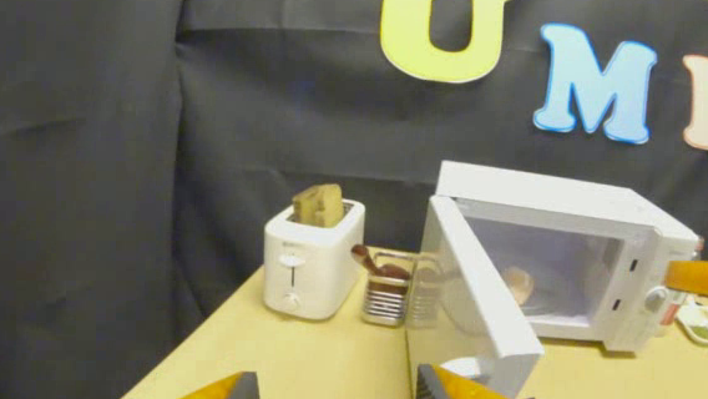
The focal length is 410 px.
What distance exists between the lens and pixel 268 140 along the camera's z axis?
0.984m

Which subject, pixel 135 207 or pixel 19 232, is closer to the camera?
pixel 19 232

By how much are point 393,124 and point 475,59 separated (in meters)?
0.286

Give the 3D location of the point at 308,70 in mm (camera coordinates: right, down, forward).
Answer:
(-111, -364, 938)

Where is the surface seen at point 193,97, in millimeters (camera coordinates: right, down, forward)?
(-417, -303, 951)

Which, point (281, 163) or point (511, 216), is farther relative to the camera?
point (281, 163)

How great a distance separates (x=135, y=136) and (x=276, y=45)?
16.87 inches

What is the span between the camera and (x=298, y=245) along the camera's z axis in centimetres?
61.2

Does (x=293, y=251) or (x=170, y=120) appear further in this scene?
(x=170, y=120)

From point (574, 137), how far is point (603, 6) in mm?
452

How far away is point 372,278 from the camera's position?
25.49 inches

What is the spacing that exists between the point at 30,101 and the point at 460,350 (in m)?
0.792

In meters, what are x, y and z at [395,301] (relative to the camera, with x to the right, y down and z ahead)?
(0.072, 0.195, 0.651)

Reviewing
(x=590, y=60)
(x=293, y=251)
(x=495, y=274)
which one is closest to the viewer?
(x=495, y=274)

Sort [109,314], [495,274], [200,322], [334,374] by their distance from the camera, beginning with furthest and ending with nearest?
[200,322]
[109,314]
[334,374]
[495,274]

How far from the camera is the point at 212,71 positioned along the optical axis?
0.933m

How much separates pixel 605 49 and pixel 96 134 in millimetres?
1283

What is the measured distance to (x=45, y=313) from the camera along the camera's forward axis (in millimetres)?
584

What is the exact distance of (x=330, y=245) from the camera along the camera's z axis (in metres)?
0.611

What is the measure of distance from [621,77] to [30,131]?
1400 mm

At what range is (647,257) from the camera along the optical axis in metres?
0.502

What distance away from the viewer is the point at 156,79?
0.841 metres

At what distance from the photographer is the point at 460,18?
89.1 centimetres
